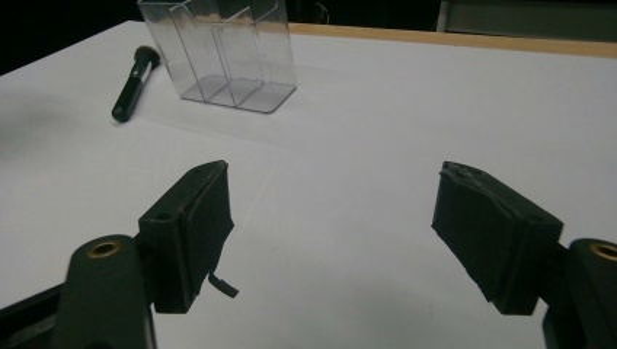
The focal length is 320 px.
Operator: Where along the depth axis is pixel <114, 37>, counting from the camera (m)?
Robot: 0.550
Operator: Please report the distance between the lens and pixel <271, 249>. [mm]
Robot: 196
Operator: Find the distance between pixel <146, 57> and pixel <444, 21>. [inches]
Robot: 57.2
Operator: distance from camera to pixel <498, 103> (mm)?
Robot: 279
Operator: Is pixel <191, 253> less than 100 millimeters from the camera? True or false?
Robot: True.
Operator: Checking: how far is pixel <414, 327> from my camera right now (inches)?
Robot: 6.1
